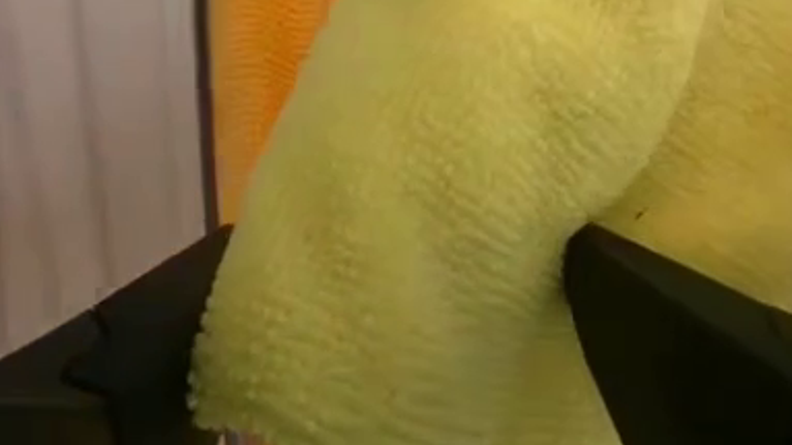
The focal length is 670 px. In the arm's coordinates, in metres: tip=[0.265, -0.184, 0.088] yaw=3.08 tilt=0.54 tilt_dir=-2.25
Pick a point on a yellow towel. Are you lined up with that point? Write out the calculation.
Yellow towel: at (567, 112)
Spot straight below the gripper: (419, 248)
Offset right in the image ~ 0.012 m
Offset up in the image ~ 0.020 m
Image right, in the arm's axes = (cos(yaw), sin(yaw)) = (cos(3.08), sin(3.08)) = (-0.998, 0.062)
Image up, in the arm's axes = (-sin(yaw), cos(yaw)) = (-0.062, -0.998)
Move = offset right * image right + offset up * image up = 0.012 * (-0.998, 0.062) + 0.020 * (-0.062, -0.998) = (-0.013, -0.019) m
Goal = tip + move = (0.265, -0.184) + (-0.013, -0.019) = (0.252, -0.203) m
Distance to move = sqrt((-0.013)**2 + (-0.019)**2) = 0.023 m
Lined up (within 0.02 m)? 0.023 >= 0.02, so no
